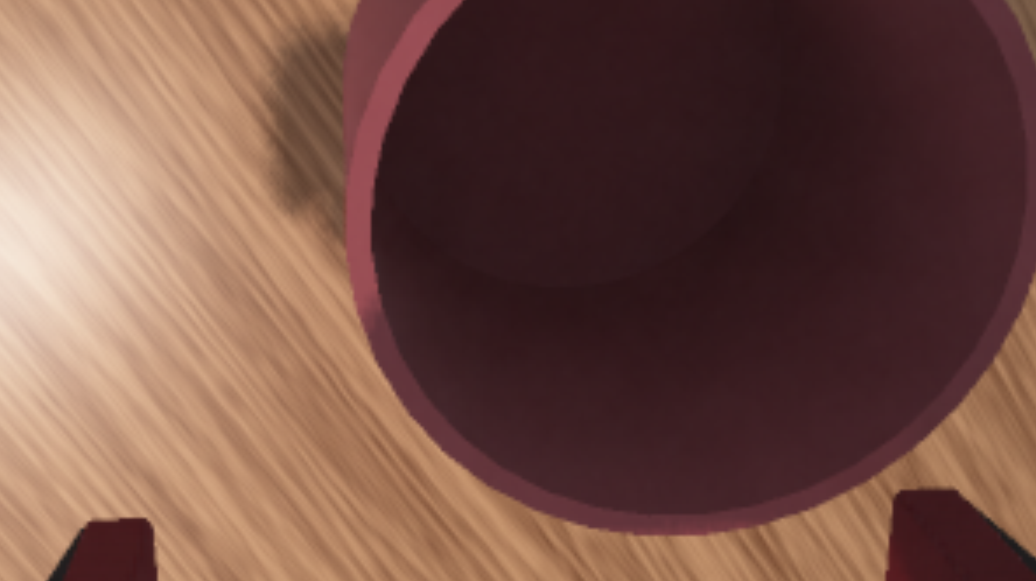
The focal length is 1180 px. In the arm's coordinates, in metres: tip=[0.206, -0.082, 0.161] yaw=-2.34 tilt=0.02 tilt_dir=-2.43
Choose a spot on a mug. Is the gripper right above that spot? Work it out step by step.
Mug: at (673, 145)
Where the gripper would land: (459, 318)
Offset right in the picture ≈ 0.040 m
Offset up in the picture ≈ 0.035 m
Picture right, in the arm's axes = (cos(yaw), sin(yaw)) = (cos(-2.34), sin(-2.34)) = (-0.696, -0.718)
Picture up, in the arm's axes = (-sin(yaw), cos(yaw)) = (0.718, -0.696)
Move = offset right × picture right + offset up × picture up = 0.040 × (-0.696, -0.718) + 0.035 × (0.718, -0.696) = (-0.003, -0.053) m
Goal = tip + move = (0.206, -0.082) + (-0.003, -0.053) = (0.203, -0.135) m
Length of the move = √((-0.003)² + (-0.053)²) = 0.053 m
Lined up (within 0.02 m)? 0.053 ≥ 0.02, so no
